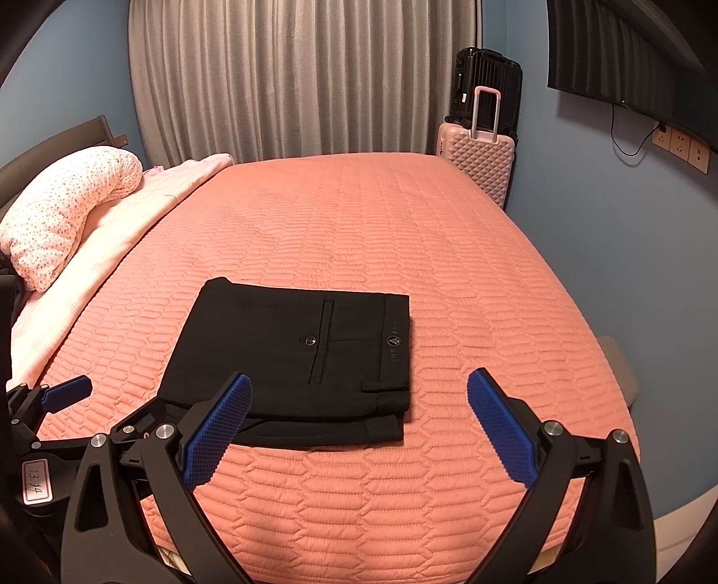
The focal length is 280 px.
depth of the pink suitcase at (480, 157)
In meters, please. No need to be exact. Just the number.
1.28

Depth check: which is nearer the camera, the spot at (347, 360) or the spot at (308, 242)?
spot at (347, 360)

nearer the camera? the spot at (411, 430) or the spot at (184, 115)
spot at (411, 430)

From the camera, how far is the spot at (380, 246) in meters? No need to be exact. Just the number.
0.58

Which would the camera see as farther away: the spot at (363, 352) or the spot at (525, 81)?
spot at (525, 81)

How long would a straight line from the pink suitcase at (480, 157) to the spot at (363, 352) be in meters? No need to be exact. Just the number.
1.41

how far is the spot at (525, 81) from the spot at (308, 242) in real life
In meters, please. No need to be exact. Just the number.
1.51

